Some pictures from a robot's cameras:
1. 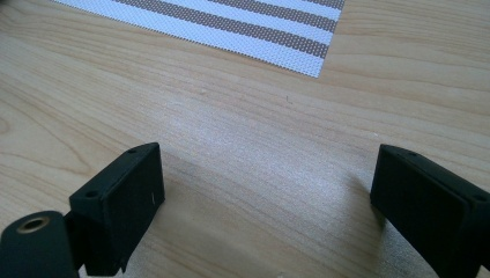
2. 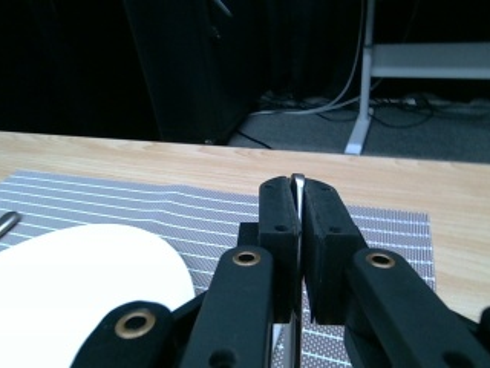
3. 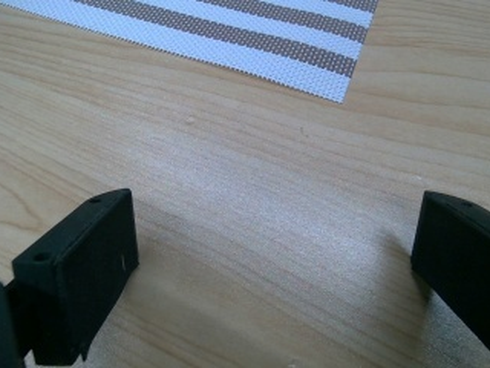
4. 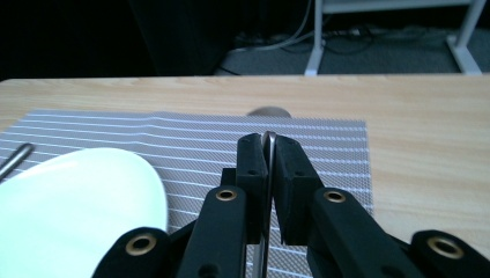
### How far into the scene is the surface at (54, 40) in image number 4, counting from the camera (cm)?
113.1 cm

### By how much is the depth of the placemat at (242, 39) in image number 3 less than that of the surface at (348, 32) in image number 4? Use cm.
155.3 cm

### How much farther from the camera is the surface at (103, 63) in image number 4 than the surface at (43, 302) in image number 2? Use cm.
111.1 cm

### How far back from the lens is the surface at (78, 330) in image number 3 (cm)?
6.3 cm

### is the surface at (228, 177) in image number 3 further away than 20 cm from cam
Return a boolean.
False

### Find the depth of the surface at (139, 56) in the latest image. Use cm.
134.2 cm

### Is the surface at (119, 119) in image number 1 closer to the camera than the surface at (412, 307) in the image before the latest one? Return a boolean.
False

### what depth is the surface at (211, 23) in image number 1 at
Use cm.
15.0 cm

